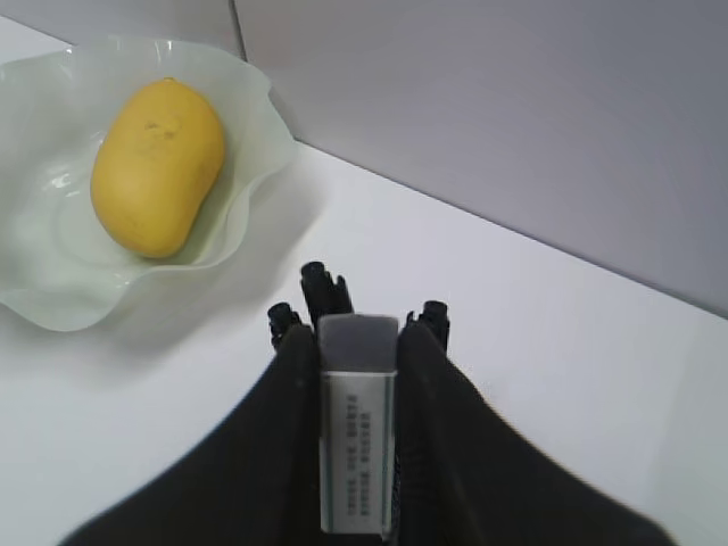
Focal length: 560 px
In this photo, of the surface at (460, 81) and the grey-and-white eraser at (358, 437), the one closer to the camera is the grey-and-white eraser at (358, 437).
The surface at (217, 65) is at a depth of 38.3 centimetres.
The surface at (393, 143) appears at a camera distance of 34.5 centimetres.
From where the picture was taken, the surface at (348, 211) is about 33.6 centimetres away.
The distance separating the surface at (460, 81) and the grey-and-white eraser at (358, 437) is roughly 21.4 centimetres.
